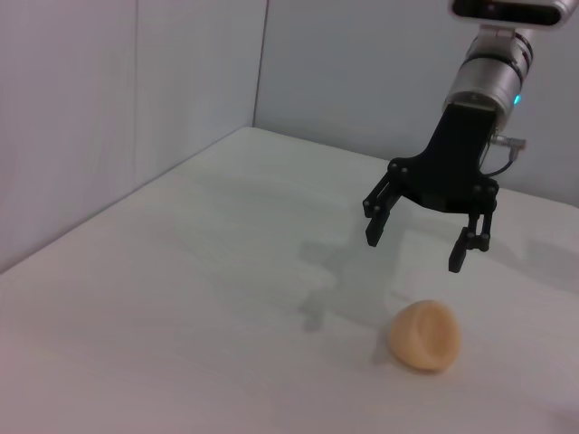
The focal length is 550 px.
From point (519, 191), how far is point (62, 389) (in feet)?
2.399

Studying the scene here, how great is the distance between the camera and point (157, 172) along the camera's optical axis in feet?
2.245

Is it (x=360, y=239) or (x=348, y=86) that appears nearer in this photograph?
(x=360, y=239)

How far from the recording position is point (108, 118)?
55.8 centimetres

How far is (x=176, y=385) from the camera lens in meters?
0.392

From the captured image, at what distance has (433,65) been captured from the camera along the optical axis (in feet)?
2.675

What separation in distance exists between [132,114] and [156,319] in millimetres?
251

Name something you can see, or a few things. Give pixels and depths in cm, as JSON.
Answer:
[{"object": "pastry", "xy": [425, 334], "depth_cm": 44.5}]

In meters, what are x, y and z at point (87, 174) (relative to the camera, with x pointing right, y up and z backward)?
(-0.196, 0.045, -0.554)

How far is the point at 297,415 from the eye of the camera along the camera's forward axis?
15.17 inches

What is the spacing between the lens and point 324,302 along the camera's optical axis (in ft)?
1.679

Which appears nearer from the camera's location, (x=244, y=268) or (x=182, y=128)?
(x=244, y=268)

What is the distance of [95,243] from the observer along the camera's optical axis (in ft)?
1.764

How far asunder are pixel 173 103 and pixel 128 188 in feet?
0.395

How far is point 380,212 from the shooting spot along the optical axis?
0.465m

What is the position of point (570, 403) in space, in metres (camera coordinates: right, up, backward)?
(0.228, -0.147, -0.442)

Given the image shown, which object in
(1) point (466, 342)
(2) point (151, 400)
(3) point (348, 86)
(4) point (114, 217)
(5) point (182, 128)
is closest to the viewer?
(2) point (151, 400)

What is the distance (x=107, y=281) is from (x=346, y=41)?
0.540 m
